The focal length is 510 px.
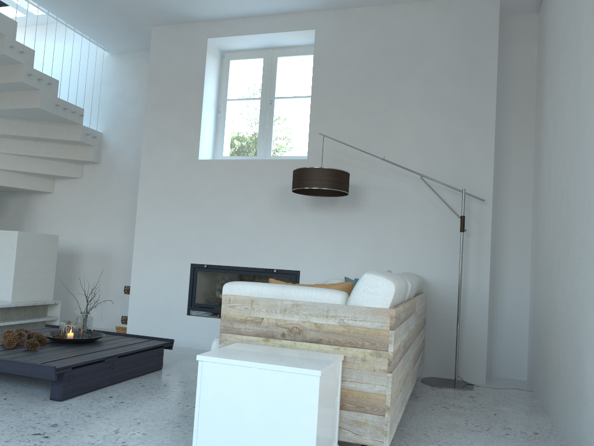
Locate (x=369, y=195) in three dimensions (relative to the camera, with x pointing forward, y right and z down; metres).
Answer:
(4.52, 0.64, -0.29)

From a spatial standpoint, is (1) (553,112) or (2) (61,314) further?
(2) (61,314)

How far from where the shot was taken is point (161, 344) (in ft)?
12.8

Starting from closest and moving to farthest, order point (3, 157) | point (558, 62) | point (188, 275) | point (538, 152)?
point (558, 62) < point (538, 152) < point (188, 275) < point (3, 157)

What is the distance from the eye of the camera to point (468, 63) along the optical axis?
436 centimetres

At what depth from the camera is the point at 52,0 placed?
4923mm

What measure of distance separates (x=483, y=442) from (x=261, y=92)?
3845 mm

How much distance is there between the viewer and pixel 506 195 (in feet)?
14.9

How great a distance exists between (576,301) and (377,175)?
2183mm

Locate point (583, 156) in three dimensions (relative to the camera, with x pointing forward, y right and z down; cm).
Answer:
(263, 146, -37)

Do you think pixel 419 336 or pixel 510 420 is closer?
pixel 510 420

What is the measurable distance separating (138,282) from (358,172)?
2450 millimetres

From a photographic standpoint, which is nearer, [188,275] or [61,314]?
[188,275]

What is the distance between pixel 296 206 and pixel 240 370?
289 centimetres

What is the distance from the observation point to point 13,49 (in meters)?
4.86

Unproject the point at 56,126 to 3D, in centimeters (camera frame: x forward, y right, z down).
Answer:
(573, -268, -114)

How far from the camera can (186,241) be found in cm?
503

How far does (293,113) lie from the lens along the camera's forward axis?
5144 mm

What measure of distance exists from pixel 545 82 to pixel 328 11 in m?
2.01

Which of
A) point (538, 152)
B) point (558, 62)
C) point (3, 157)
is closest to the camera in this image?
point (558, 62)

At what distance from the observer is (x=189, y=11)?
4970 mm

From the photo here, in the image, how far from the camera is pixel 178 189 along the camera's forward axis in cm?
511

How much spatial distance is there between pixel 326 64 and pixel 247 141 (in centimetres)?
113
